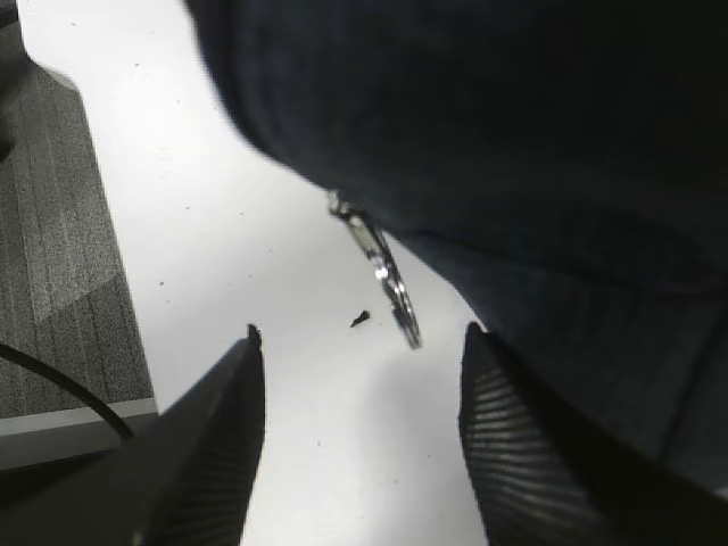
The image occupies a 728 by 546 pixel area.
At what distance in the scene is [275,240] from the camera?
0.690 ft

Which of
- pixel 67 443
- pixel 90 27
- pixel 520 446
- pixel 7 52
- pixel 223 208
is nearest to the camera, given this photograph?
pixel 520 446

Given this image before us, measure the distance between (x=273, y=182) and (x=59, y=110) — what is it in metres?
1.40

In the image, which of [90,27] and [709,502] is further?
[90,27]

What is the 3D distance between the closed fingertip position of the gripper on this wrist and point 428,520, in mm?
64

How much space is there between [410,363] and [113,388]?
102.4 cm

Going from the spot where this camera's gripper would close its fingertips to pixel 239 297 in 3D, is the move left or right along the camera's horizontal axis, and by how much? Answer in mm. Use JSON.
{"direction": "left", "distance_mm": 46}

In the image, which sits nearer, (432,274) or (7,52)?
(432,274)

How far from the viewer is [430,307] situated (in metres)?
0.18

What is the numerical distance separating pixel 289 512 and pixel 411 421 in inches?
1.80

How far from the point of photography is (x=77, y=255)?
1190 millimetres

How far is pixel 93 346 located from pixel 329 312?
105.2 cm

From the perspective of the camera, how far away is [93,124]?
267mm

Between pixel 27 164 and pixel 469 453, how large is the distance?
60.17 inches

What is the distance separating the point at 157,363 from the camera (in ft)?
0.67

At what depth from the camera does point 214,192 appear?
0.752 ft

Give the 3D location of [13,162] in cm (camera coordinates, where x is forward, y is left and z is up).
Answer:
(138.6, 87.1, 22.2)

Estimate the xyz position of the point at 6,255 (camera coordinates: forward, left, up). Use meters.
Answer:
(1.269, 0.812, -0.008)

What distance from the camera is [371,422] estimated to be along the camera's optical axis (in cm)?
17.3

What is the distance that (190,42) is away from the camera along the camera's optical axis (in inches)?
10.60

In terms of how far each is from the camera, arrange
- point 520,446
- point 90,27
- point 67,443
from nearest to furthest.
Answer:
1. point 520,446
2. point 90,27
3. point 67,443

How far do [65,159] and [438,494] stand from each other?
4.562ft

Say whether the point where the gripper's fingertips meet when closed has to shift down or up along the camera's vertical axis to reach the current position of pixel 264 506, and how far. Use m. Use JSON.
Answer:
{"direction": "down", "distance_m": 0.053}

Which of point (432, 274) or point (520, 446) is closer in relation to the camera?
point (520, 446)

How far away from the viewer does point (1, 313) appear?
3.956 feet

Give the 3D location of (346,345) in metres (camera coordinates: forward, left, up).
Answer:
(0.185, 0.007, -0.031)

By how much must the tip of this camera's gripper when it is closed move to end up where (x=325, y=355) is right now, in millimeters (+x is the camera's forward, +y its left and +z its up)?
(65, 12, -9)
